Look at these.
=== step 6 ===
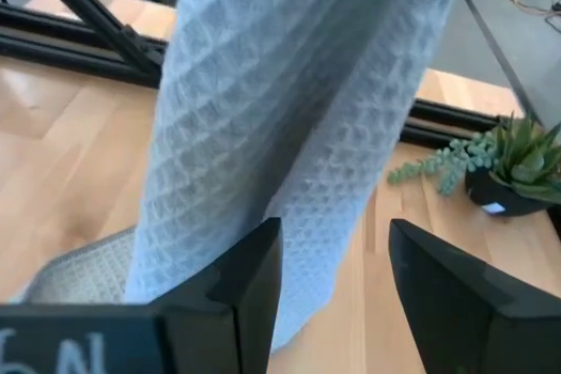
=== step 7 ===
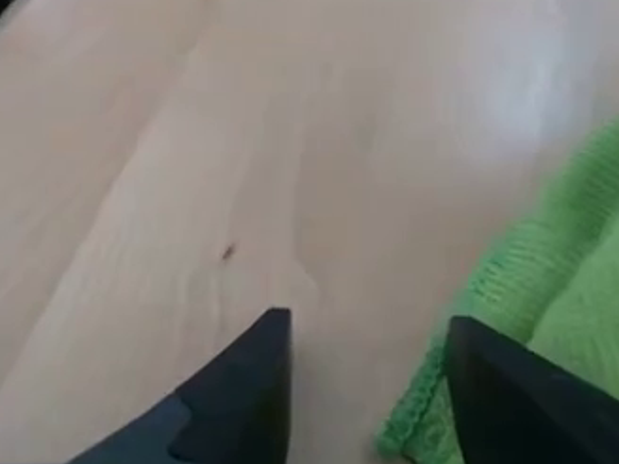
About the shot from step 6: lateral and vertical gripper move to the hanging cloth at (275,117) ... left 0.02 m, then up 0.04 m
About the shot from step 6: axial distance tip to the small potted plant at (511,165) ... 0.23 m
